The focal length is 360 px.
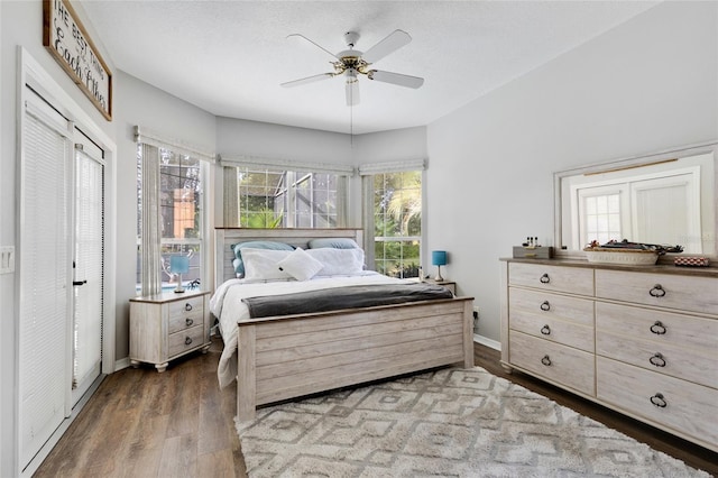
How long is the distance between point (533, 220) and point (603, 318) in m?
1.21

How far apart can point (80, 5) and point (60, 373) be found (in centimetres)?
232

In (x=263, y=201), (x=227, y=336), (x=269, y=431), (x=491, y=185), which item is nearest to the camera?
(x=269, y=431)

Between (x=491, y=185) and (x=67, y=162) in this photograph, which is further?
(x=491, y=185)

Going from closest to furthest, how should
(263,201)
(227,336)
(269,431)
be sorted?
(269,431)
(227,336)
(263,201)

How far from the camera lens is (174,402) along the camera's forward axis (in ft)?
8.27

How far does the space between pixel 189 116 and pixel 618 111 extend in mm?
4044

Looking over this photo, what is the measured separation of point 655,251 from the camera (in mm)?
2230

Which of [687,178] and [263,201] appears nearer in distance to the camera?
[687,178]

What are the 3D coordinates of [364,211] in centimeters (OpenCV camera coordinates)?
(7, -39, 506)

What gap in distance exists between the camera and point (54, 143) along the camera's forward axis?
2.04 metres

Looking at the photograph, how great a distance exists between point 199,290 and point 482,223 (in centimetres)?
327

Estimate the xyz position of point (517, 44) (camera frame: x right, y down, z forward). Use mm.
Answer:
(1248, -1531, 2816)

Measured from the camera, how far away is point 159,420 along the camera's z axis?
7.44 feet

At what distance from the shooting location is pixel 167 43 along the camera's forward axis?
276 cm

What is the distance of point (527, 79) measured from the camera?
3.33 m

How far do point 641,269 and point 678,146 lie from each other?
863mm

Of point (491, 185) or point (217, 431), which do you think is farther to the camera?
point (491, 185)

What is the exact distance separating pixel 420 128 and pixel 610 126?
2462mm

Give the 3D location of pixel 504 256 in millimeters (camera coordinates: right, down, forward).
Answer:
(1459, 175, 3596)

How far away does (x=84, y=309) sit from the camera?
2625 mm

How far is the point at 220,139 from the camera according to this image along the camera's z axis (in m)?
4.40

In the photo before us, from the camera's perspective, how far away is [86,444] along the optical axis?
199 cm
